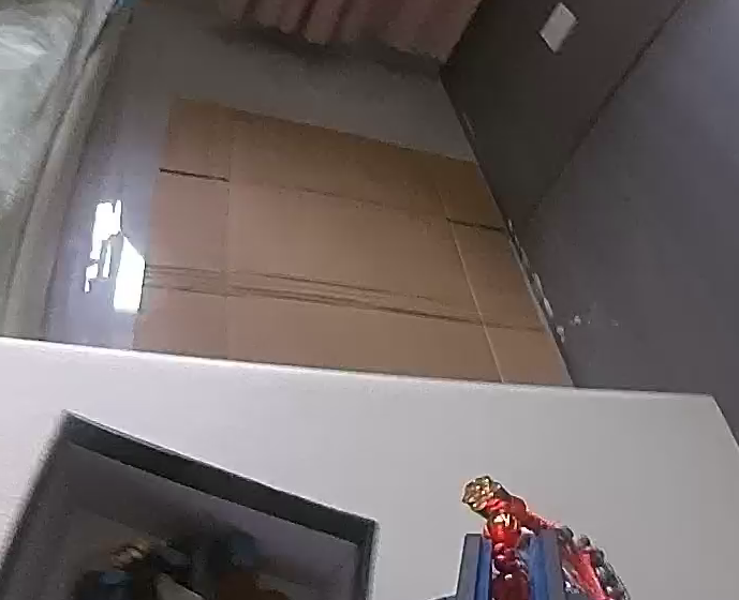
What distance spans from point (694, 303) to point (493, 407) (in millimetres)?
640

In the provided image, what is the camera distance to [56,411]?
9.56 inches

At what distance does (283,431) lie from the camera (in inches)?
10.93

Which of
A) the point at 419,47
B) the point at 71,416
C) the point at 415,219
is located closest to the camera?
the point at 71,416

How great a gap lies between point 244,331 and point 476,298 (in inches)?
16.79

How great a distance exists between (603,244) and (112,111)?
92.1cm

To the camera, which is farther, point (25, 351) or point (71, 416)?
point (25, 351)

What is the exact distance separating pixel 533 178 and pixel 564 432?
998mm

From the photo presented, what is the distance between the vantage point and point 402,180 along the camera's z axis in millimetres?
1311

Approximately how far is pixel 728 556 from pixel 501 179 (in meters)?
1.141

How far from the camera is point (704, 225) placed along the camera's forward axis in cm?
83.8

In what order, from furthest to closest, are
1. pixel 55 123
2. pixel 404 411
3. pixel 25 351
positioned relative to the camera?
pixel 55 123
pixel 404 411
pixel 25 351

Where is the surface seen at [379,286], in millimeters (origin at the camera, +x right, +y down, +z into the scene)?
(15, -21, 1065)

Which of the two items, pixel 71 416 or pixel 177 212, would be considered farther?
pixel 177 212

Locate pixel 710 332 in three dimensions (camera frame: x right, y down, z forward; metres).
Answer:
(0.457, 0.037, 0.803)

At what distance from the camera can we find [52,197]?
2.002ft

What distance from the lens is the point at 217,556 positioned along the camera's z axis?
0.201m

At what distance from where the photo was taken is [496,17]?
1.490m

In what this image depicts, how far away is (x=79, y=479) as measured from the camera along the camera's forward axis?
193 mm

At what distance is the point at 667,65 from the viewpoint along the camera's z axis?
3.080 ft

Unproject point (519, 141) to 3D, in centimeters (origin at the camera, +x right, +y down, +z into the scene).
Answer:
(30.1, -33.4, 132.2)

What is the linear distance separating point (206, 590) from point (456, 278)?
0.980 m

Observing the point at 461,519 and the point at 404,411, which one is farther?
the point at 404,411
